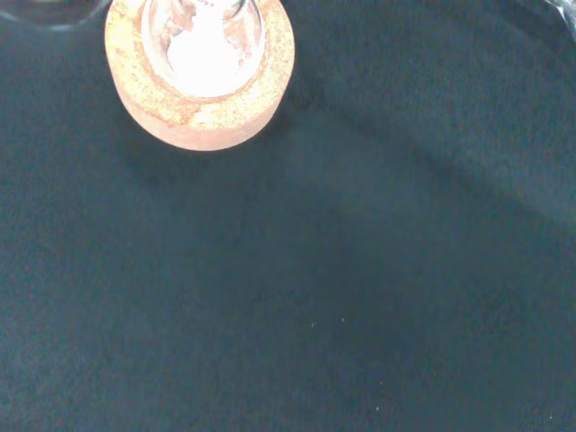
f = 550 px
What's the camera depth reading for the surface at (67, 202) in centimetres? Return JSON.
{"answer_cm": 23.6}
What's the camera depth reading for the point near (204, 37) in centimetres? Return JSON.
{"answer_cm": 21.4}
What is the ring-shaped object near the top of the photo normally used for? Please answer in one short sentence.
It is normally used to hold a round-bottomed vessel upright and steady.
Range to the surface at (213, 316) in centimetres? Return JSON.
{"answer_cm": 24.1}
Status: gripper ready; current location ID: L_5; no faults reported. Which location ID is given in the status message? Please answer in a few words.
The location ID is L_5.
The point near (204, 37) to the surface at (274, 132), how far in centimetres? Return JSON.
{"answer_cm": 6.1}
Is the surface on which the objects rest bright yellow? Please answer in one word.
No
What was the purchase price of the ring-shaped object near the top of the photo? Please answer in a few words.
The photo cannot show that.
